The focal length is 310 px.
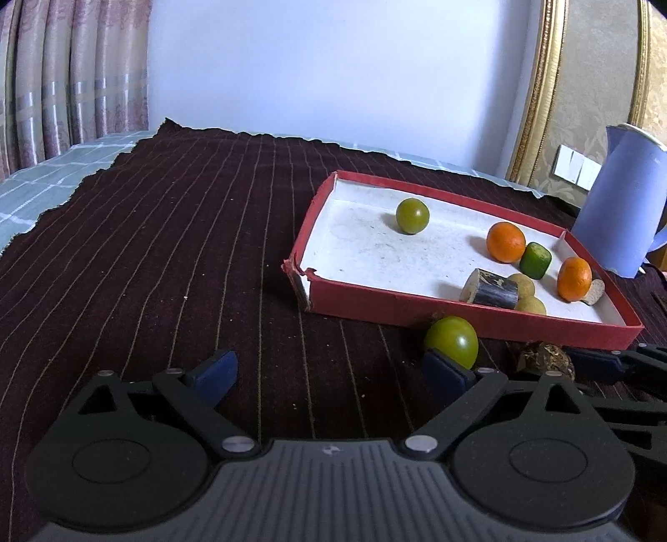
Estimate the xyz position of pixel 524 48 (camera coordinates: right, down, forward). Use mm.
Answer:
(528, -623, 551)

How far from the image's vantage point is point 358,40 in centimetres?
66.4

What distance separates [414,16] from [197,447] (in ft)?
3.077

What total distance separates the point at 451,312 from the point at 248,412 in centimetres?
12.3

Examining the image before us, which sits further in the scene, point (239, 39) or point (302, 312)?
point (239, 39)

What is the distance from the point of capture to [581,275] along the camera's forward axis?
0.219 metres

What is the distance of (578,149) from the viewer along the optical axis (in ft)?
1.926

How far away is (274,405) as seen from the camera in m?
0.138

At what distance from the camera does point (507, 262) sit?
0.270m

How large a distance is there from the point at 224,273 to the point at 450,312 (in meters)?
0.151

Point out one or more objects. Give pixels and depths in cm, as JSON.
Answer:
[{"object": "green fruit", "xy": [451, 339], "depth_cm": 15.5}]

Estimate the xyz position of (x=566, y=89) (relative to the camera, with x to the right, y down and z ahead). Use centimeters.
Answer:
(60.4, -48.1, 51.3)

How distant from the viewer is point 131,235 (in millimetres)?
233

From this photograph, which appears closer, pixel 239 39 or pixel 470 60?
pixel 470 60

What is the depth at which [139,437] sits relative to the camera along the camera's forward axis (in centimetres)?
5.4

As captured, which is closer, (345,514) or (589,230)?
(345,514)

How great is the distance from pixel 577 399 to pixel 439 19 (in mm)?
913

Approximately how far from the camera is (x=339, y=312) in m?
0.183
